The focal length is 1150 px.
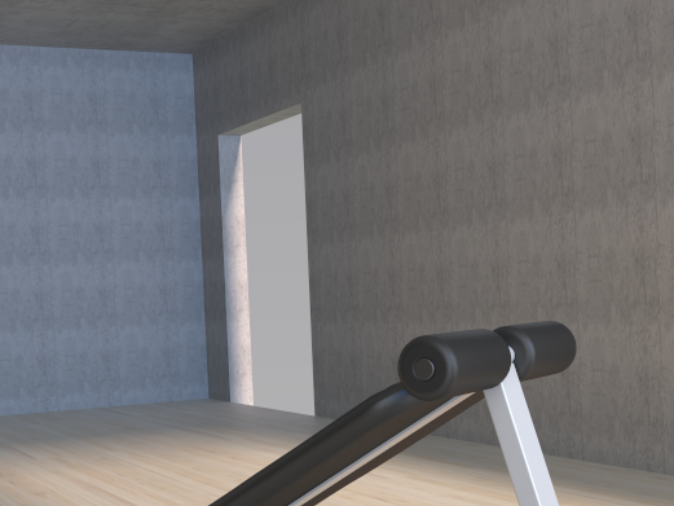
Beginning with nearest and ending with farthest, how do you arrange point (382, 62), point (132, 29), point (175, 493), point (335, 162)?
point (175, 493), point (382, 62), point (335, 162), point (132, 29)

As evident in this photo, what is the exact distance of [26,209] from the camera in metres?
8.58

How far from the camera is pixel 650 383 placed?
15.8 ft

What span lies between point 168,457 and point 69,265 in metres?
3.30

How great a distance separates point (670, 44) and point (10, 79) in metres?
5.41

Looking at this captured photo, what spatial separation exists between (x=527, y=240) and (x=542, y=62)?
818 mm

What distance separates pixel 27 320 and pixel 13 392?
1.83 ft

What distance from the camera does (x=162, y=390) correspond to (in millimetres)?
9009

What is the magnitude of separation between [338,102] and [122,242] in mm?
2577

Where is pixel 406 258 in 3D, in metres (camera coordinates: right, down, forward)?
(0.39, 0.03, 6.49)

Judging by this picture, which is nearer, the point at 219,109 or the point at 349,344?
the point at 349,344

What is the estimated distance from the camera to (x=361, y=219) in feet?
22.7

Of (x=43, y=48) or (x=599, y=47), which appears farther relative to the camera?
(x=43, y=48)

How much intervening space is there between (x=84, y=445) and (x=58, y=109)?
3.28 meters

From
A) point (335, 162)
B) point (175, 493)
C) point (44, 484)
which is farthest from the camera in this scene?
point (335, 162)

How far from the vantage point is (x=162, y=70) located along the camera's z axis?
30.1ft

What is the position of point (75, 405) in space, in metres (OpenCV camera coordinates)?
(-2.01, 1.17, 8.67)

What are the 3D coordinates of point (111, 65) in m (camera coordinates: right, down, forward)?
(-1.75, -1.45, 8.97)

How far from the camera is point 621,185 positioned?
4971 millimetres

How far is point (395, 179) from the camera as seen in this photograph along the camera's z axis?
6.58m

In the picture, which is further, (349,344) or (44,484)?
(349,344)

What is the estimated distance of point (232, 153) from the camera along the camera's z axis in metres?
8.91

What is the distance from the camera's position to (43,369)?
337 inches
